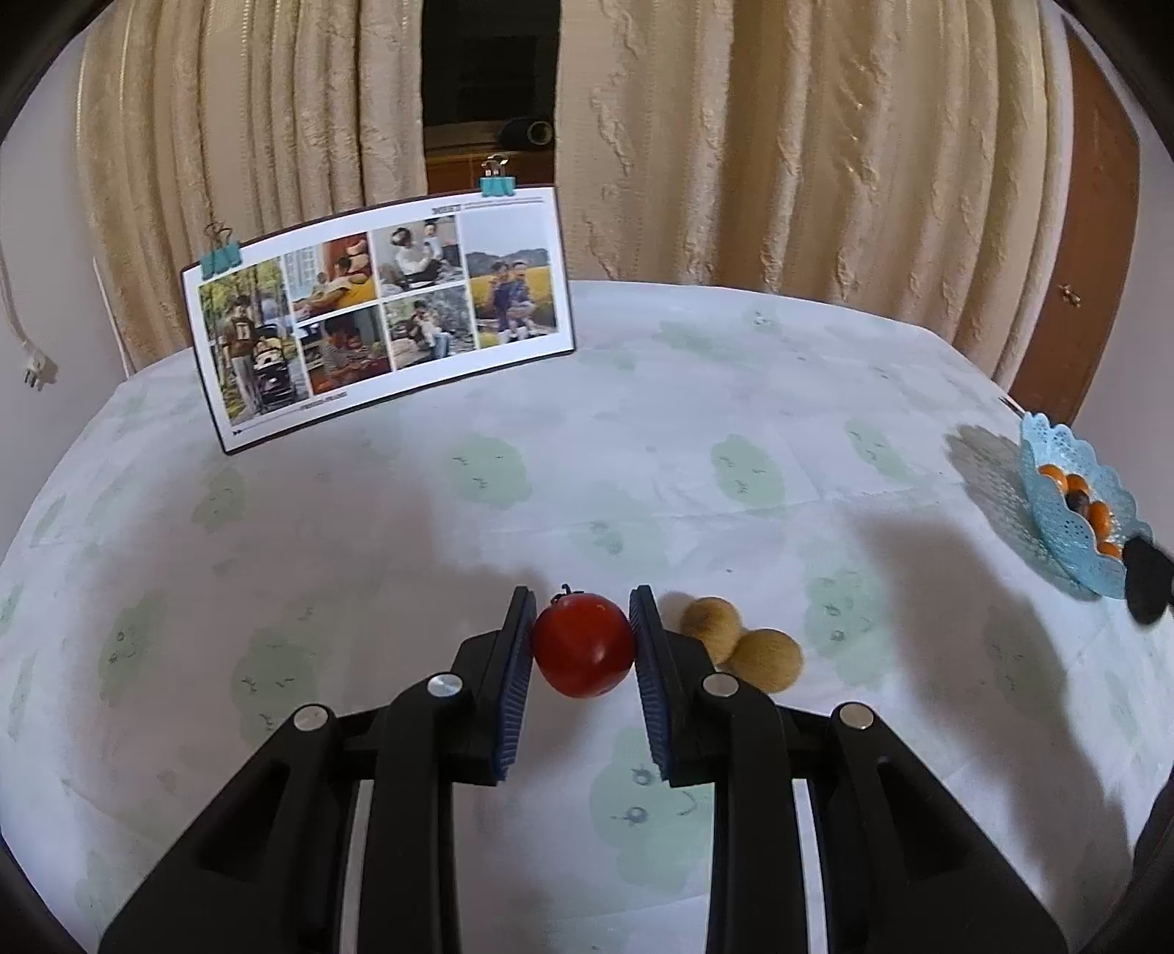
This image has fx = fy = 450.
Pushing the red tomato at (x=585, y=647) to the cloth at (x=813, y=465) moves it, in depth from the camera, farther
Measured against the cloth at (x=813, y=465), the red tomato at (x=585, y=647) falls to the left in the image.
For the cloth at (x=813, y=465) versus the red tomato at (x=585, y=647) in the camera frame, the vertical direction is up.
